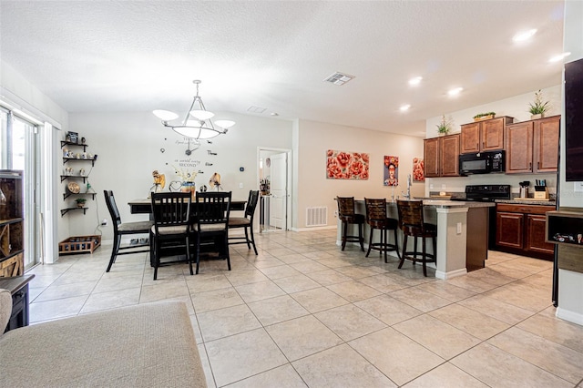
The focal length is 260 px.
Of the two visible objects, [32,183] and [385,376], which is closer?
[385,376]

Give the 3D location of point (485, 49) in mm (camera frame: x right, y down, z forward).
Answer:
(2305, -1720, 3090)

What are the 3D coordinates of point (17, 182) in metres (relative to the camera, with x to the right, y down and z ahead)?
(-2.39, -0.10, 2.26)

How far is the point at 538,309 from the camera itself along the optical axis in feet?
7.86

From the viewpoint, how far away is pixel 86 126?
487 centimetres

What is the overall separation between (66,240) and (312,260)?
4118 millimetres

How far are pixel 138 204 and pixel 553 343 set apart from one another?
4.48m

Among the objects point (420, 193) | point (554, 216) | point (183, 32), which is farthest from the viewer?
point (420, 193)

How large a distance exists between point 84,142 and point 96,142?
178mm

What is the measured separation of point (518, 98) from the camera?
474cm

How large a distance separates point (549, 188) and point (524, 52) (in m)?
2.52

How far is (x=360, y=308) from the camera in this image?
2.39 metres

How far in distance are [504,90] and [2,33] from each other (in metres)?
6.66

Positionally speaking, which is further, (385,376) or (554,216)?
(554,216)

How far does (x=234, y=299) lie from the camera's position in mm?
2592

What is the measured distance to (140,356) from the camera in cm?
87

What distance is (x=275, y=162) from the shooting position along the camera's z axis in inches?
280

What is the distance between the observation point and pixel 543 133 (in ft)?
13.8

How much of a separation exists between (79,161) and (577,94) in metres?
6.83

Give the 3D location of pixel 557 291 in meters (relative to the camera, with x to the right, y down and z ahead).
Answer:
(2.47, 0.90, 2.41)

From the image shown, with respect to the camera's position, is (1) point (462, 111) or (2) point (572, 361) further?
(1) point (462, 111)

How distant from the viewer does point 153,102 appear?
187 inches

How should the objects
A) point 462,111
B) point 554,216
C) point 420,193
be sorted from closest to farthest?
point 554,216 → point 462,111 → point 420,193
